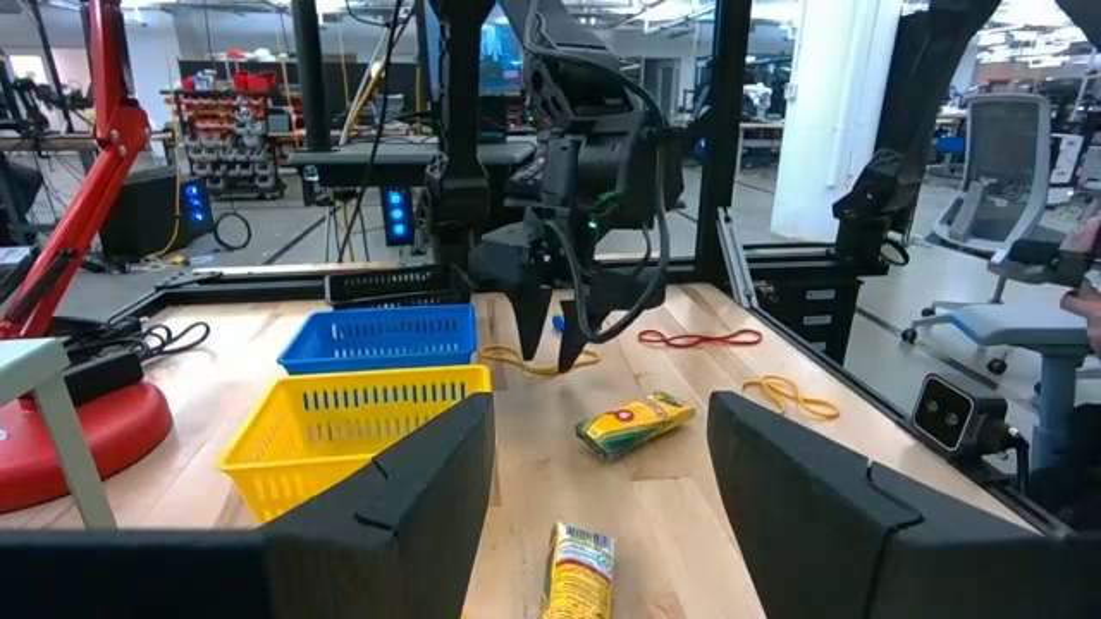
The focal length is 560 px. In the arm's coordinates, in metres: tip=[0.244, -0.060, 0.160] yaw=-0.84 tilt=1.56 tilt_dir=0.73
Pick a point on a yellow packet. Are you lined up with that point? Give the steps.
Yellow packet: pixel (582, 549)
Spot straight below the gripper: below the image
Error right in the image: about 0.003 m
Error up in the image: about 0.130 m
Image right, in the arm's axes = (cos(yaw), sin(yaw)) = (cos(-0.84), sin(-0.84)) = (0.667, -0.745)
Image up, in the arm's axes = (-sin(yaw), cos(yaw)) = (0.745, 0.667)
Move = error right * image right + error up * image up = 0.003 * (0.667, -0.745) + 0.130 * (0.745, 0.667) = (0.099, 0.084) m
Target = tip + move = (0.244, -0.060) + (0.099, 0.084) = (0.343, 0.024) m
Distance to move = sqrt(0.099^2 + 0.084^2) = 0.130 m
Lined up (within 0.02 m)? 0.130 >= 0.02, so no
